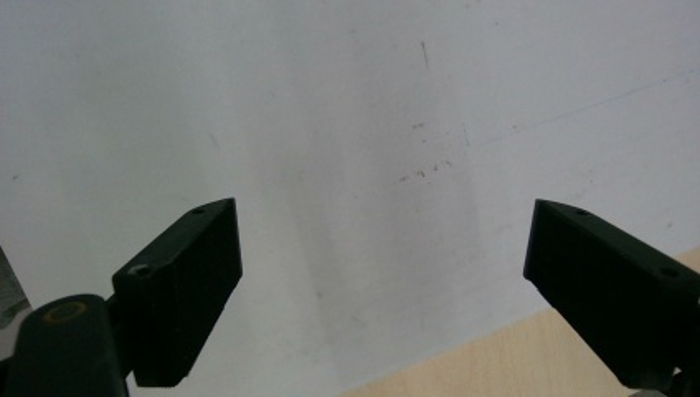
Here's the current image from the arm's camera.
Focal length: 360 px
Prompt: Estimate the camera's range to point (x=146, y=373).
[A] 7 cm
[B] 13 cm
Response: [A]

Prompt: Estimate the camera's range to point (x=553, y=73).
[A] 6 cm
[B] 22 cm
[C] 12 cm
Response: [B]

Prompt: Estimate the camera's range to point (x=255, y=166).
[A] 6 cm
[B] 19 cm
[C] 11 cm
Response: [B]

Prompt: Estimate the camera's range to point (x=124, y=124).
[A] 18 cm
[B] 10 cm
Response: [A]

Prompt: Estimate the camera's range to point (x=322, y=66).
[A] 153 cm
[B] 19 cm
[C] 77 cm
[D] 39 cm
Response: [B]

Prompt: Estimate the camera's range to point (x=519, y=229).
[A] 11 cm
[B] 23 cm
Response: [B]

